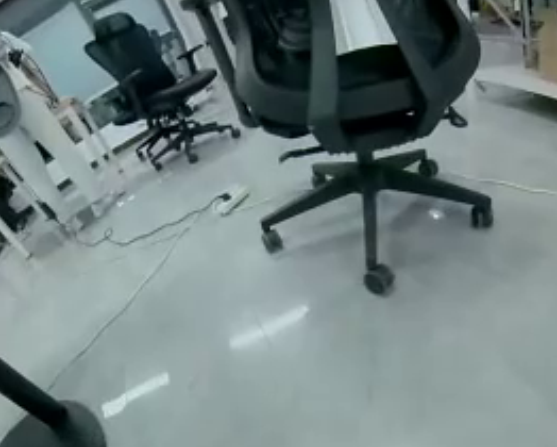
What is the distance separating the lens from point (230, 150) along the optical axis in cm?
231.9

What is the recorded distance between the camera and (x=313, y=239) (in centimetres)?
106.6

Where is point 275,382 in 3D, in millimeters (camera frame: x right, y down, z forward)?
(2, 326, 624)

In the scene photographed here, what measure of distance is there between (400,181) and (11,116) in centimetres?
197.1

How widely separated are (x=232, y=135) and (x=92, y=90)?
2.977 m

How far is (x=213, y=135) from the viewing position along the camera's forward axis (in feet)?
9.658

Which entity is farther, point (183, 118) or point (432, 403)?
point (183, 118)

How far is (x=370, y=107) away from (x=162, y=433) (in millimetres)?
793

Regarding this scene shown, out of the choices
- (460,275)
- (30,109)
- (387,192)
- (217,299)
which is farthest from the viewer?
(30,109)

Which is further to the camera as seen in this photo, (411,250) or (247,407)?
(411,250)

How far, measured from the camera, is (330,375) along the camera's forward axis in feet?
1.999

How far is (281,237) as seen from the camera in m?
1.127

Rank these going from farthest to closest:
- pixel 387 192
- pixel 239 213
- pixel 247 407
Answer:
pixel 239 213 > pixel 387 192 > pixel 247 407

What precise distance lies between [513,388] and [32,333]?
169.5cm

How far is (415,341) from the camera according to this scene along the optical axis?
0.638 meters

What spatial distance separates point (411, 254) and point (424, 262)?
49mm

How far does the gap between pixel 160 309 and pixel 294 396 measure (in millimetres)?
583

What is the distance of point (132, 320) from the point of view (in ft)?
3.189

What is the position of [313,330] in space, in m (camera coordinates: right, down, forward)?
(0.087, 0.241, 0.727)

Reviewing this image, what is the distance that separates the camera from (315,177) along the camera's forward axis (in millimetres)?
1366

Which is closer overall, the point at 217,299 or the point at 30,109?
the point at 217,299

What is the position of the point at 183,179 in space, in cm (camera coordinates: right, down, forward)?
(-58.7, -29.8, 210.6)

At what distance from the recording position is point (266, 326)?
778 mm
